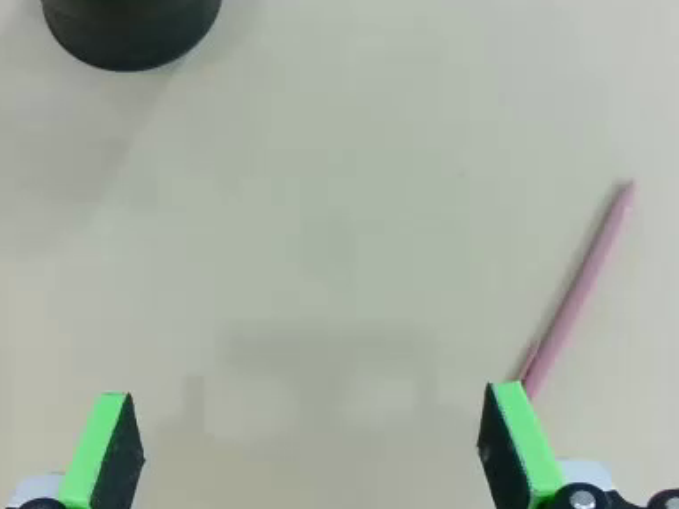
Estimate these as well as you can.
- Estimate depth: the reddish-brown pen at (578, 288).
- Close to 0.289 m.
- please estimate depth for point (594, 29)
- Approximately 0.312 m.
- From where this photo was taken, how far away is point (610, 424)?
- 0.292 m, roughly.
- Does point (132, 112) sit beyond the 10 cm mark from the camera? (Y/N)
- Y
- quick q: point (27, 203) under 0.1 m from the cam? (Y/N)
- N
